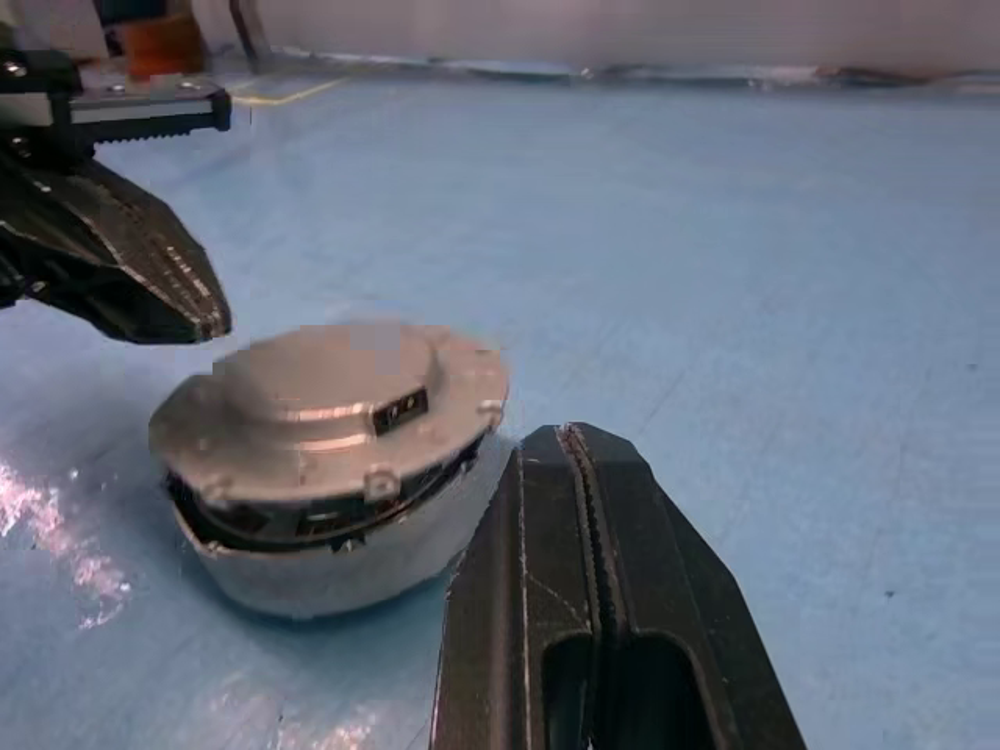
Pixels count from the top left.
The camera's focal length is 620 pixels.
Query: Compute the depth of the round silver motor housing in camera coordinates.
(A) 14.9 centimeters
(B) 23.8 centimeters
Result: A
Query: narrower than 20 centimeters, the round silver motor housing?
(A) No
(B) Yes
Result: B
